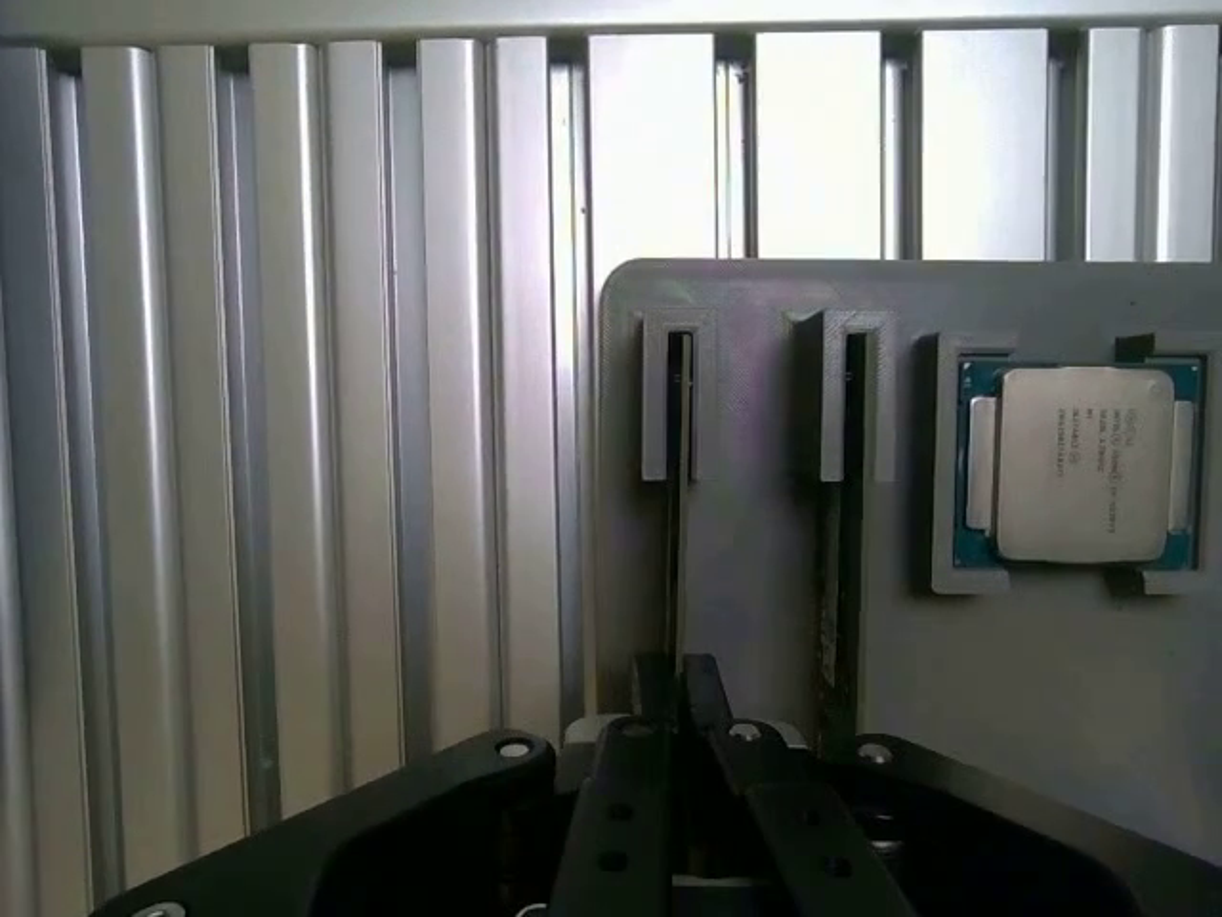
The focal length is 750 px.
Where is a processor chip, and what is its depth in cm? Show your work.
Pixel: (1083, 430)
Edges: (1082, 563), (1086, 368)
Size in pixels = √((1086 − 1082)² + (563 − 368)²) = 195 px
Real size ≈ 4.2 cm
Depth = focal length × real size ÷ size in pixels = 750 × 4.2 ÷ 195 = 16.2 cm
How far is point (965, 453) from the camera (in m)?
0.163
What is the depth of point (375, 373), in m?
0.182
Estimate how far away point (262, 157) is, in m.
0.180
